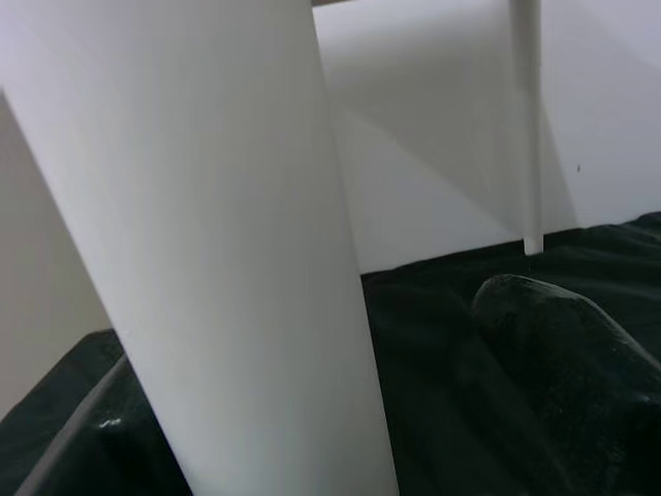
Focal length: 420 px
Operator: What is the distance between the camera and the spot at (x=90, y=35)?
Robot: 4.7 centimeters
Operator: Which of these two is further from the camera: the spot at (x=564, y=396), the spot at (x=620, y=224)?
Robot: the spot at (x=620, y=224)
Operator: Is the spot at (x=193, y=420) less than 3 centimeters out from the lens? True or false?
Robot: false
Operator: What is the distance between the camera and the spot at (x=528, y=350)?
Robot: 7.5 centimeters
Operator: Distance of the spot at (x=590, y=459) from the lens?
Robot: 6.2 centimeters
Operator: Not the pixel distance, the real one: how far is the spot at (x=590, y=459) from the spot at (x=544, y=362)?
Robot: 1.5 centimeters
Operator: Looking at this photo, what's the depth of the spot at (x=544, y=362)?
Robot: 7.1 centimeters
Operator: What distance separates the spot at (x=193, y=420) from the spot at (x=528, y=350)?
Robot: 5.8 centimeters
